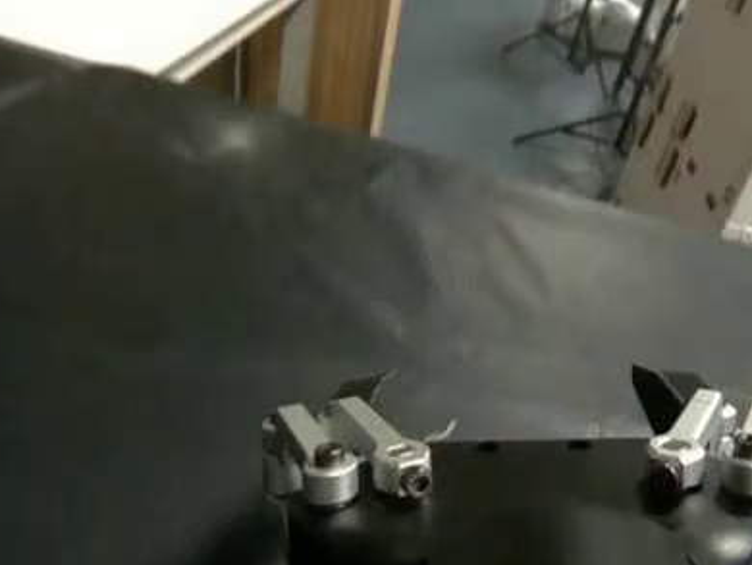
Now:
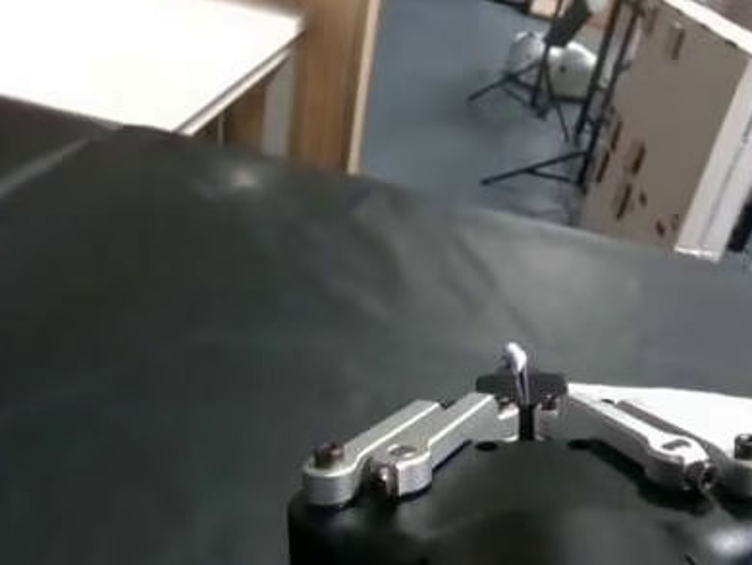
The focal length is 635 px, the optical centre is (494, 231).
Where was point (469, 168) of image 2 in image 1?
[500, 125]
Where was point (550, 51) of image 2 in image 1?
[592, 1]
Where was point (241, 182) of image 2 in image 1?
[233, 142]
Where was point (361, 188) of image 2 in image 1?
[382, 153]
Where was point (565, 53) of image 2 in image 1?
[607, 4]
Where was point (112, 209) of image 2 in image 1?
[59, 173]
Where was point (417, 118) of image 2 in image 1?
[449, 69]
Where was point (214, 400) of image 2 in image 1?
[157, 466]
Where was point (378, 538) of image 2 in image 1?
on the gripper
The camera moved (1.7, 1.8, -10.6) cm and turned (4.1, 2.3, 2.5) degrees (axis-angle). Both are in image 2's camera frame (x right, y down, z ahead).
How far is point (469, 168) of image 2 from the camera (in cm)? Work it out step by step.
Match in image 1: (500, 125)
Lens distortion: small
Without the rotation = (500, 125) rotated by (-4.1, -2.3, -2.5) degrees = (471, 172)
Disparity in y = 172 - 168 = 4 px, too small to triangulate
Depth by eye: about 261.7 cm
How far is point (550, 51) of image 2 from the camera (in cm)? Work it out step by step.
Match in image 1: (592, 1)
Lens distortion: small
Without the rotation = (592, 1) rotated by (-4.1, -2.3, -2.5) degrees = (555, 49)
Disparity in x = 555 - 550 = 5 px, too small to triangulate
Depth by eye: about 358.4 cm
